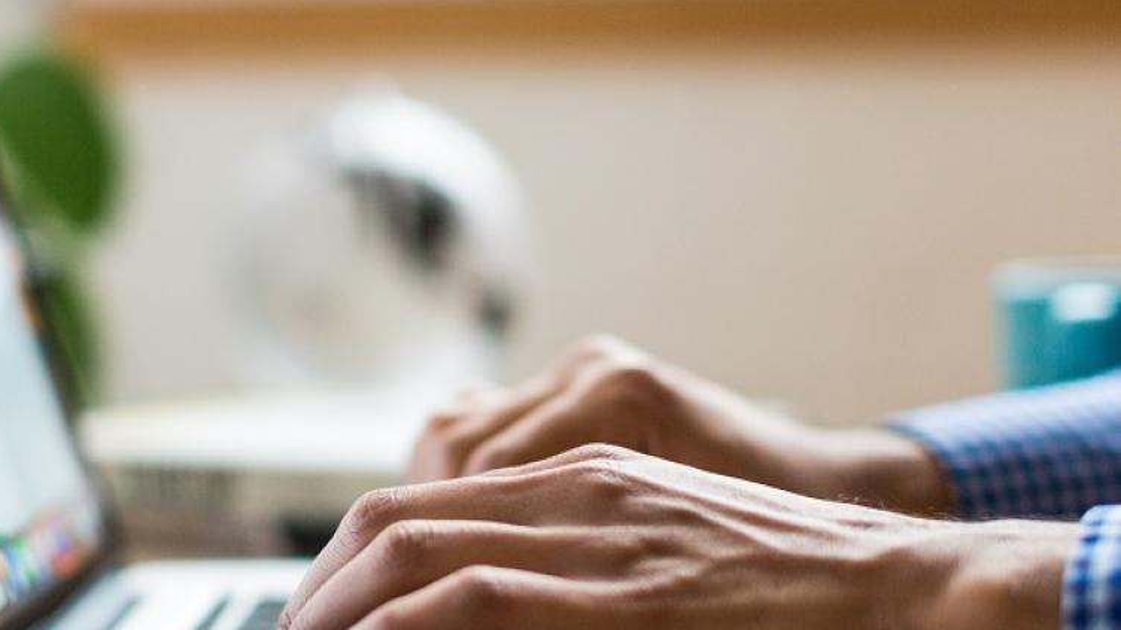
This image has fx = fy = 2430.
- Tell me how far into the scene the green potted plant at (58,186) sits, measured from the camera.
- roughly 1.2 m
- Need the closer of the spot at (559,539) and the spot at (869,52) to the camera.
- the spot at (559,539)
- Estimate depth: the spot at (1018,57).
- roughly 1.3 m
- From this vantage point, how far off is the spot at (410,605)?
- roughly 0.5 m
